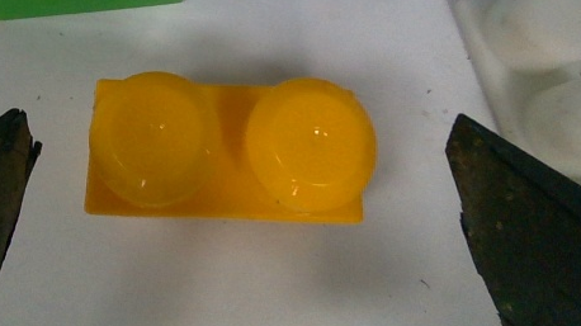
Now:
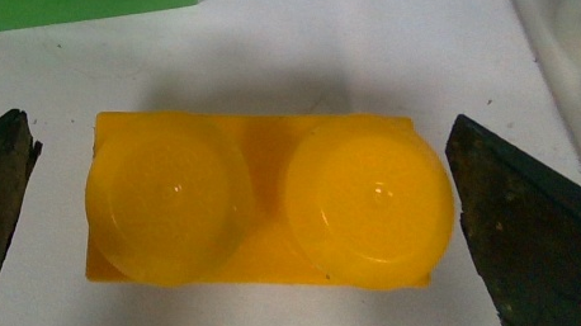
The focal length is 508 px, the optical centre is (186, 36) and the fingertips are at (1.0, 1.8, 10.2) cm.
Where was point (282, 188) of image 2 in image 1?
[244, 137]
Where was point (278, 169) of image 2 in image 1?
[242, 125]
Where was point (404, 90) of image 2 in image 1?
[356, 79]
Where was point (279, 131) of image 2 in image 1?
[245, 99]
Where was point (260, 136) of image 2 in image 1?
[231, 105]
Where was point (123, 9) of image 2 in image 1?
[119, 3]
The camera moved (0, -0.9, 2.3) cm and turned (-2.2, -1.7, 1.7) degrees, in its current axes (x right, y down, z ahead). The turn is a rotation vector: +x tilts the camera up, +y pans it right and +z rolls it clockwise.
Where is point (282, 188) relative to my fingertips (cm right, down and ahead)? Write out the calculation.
Match in image 1: (244, 137)
Lens distortion: small
Corrected for the turn = (244, 137) rotated by (2.2, 1.7, -1.7) degrees = (262, 115)
Parallax in y = 115 - 188 = -73 px
Pixels from centre = 115 - 36 = 79 px
Depth = (focal length · move down - pixels from centre · move ahead) / parallax = (508 · (-0.9) - 79 · 2.3) / (-73) = (-457.2 - 181.7) / (-73) = -638.9 / (-73) = 8.8 cm
Right of the camera = (x - centre x) · depth / focal length = (282 - 186) · 8.8 / 508 = 1.7 cm
Down from the camera = (y - centre y) · depth / focal length = (188 - 36) · 8.8 / 508 = 2.6 cm
From the fingertips = (right, down, depth) - fingertips = (1.7, 2.6, 8.8) - (1.0, 1.8, 10.2) = (0.7, 0.8, -1.4) cm
Between the fingers? yes
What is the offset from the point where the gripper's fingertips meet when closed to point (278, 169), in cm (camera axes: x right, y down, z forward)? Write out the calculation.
Match in image 1: (242, 125)
Lens distortion: small
Corrected for the turn = (242, 125) rotated by (2.2, 1.7, -1.7) degrees = (259, 103)
Parallax in y = 103 - 169 = -66 px
Pixels from centre = 103 - 36 = 67 px
Depth = (focal length · move down - pixels from centre · move ahead) / parallax = (508 · (-0.9) - 67 · 2.3) / (-66) = (-457.2 - 154.1) / (-66) = -611.3 / (-66) = 9.3 cm
Right of the camera = (x - centre x) · depth / focal length = (278 - 186) · 9.3 / 508 = 1.7 cm
Down from the camera = (y - centre y) · depth / focal length = (169 - 36) · 9.3 / 508 = 2.4 cm
From the fingertips = (right, down, depth) - fingertips = (1.7, 2.4, 9.3) - (1.0, 1.8, 10.2) = (0.7, 0.6, -0.9) cm
Between the fingers? yes
